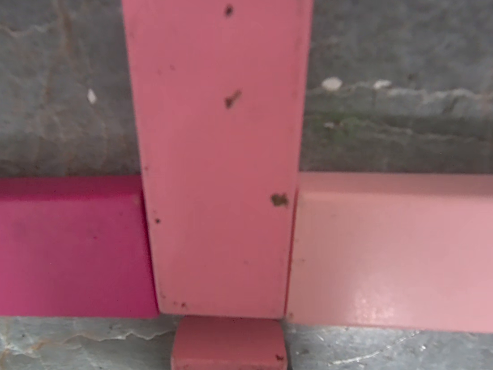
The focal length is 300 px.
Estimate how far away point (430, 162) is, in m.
0.066
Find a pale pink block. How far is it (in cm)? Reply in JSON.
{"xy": [216, 30], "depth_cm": 4.6}
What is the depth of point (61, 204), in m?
0.060
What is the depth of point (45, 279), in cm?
6.7
